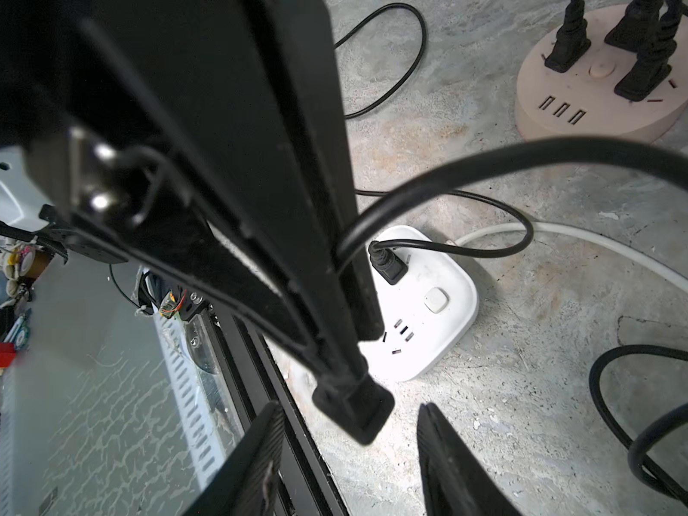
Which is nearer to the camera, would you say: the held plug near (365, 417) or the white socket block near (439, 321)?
the held plug

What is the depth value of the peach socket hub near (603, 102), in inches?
approximately 8.0 in

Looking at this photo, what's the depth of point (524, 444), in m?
approximately 0.194 m

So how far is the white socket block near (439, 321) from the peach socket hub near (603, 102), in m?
approximately 0.184 m

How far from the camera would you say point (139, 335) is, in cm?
approximately 40.0 cm

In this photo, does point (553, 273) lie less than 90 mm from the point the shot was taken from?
no

